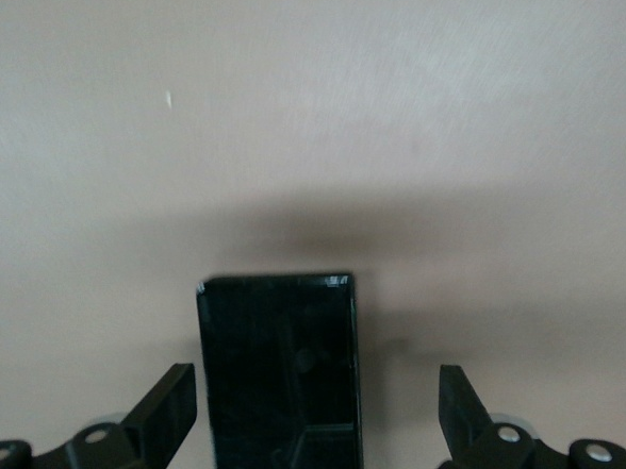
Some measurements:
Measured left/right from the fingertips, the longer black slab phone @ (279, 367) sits 1.8 centimeters left.
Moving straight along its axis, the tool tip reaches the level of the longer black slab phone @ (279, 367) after 1.3 centimeters.
